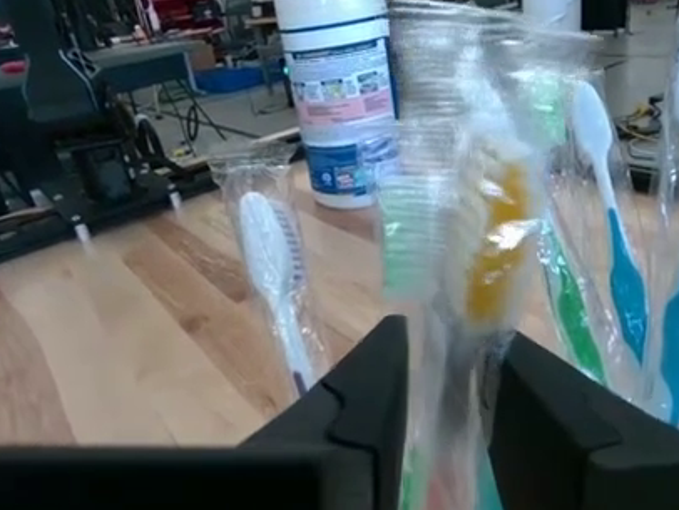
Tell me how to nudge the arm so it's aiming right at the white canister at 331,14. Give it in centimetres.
6.3 left; 7.8 up
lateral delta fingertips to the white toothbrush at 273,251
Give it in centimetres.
4.4 left
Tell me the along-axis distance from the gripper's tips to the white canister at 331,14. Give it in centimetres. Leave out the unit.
43.5
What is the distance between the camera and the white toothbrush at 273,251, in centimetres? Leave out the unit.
15.7
